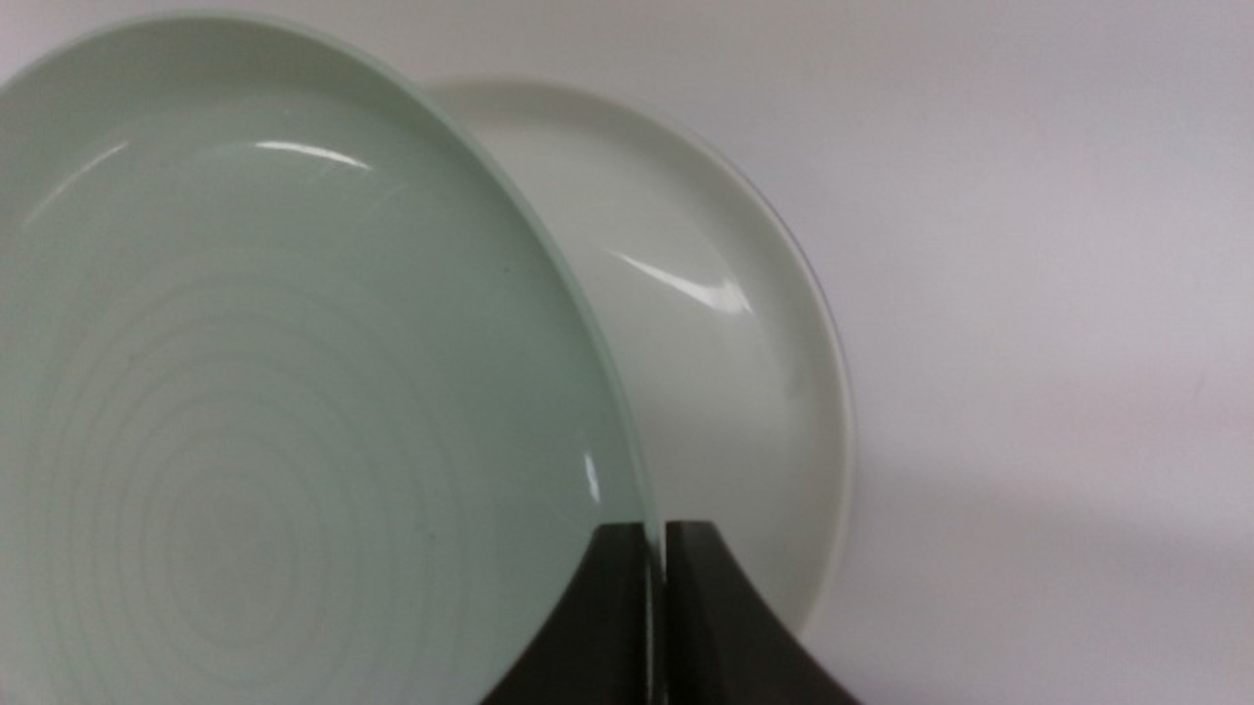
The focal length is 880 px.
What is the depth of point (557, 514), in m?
0.17
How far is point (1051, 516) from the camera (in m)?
0.20
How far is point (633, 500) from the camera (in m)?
0.19
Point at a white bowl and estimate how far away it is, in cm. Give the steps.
Location: (755, 373)
Edge pixels: (569, 88), (832, 565)
Apparent span = sqrt((832 - 569)^2 + (565 - 88)^2) = 545 px
Real span: about 13.4 cm
Depth = focal length * real span / apparent span = 880 * 13.4 / 545 = 21.6 cm
